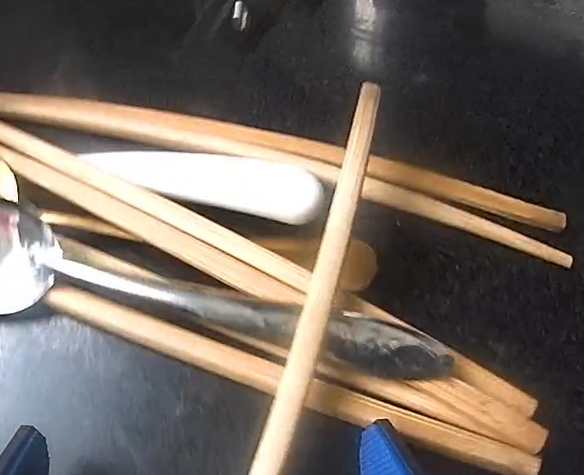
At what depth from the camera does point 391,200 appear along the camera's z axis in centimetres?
15.7

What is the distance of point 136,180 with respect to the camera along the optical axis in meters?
0.149

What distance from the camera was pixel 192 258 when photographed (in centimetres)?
13.5

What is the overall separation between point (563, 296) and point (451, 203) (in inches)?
1.87

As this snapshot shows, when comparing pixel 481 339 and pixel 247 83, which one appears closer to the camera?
pixel 481 339

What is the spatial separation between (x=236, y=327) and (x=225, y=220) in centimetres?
4.0

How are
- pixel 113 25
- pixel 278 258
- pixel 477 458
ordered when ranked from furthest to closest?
pixel 113 25, pixel 278 258, pixel 477 458

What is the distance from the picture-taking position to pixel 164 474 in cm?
11.2

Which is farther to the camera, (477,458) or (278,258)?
(278,258)

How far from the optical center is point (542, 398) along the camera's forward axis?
0.125 metres

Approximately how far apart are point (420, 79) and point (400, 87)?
12 millimetres

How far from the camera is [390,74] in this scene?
0.200 meters

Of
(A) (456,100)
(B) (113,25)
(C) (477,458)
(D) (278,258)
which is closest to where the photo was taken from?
(C) (477,458)

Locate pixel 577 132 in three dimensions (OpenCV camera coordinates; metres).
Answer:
(0.122, -0.047, 0.187)

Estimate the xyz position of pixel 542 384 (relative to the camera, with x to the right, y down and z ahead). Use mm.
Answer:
(73, 38, 128)

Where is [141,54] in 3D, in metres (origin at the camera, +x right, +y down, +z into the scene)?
(-0.064, -0.083, 0.209)

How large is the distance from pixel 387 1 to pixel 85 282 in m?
0.201

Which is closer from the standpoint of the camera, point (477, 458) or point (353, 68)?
point (477, 458)

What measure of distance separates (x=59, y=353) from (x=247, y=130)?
0.309ft

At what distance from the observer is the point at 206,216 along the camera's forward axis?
0.152m

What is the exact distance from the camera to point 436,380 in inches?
4.72

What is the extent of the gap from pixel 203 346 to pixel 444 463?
6.9 cm

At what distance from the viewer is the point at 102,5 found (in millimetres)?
240
